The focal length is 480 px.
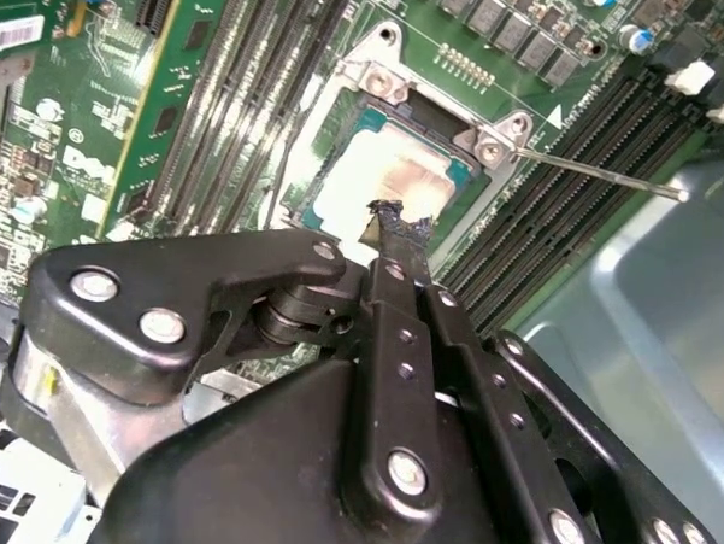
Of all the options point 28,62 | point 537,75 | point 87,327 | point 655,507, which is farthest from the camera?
point 537,75

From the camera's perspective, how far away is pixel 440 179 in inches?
6.90

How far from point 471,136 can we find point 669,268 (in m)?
0.09

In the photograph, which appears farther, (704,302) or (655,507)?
(704,302)

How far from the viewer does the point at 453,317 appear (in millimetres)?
121

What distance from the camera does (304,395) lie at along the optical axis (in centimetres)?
7.5

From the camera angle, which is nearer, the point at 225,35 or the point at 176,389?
the point at 176,389

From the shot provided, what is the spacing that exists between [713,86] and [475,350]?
0.12 metres

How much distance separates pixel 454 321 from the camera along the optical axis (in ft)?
0.39

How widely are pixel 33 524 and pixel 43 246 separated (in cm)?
13.1

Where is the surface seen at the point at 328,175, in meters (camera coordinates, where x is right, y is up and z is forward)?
(-0.012, 0.035, 0.176)

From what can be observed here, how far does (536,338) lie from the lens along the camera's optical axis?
212 mm

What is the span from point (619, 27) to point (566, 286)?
3.97 inches

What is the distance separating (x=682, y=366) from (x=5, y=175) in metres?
0.25

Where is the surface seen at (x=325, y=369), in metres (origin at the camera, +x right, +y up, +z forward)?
(-0.006, -0.017, 0.083)

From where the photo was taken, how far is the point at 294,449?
65 millimetres

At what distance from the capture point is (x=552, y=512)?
6.8cm

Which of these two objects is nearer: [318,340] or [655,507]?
[655,507]

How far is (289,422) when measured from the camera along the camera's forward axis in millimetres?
69

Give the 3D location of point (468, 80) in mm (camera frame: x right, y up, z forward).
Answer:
(36, 65, 163)

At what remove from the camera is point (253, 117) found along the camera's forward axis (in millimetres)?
169

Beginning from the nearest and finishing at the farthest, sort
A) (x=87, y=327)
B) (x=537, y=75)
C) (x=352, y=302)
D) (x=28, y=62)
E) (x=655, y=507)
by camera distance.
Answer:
(x=87, y=327) → (x=655, y=507) → (x=352, y=302) → (x=28, y=62) → (x=537, y=75)

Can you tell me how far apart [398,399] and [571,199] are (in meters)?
0.14
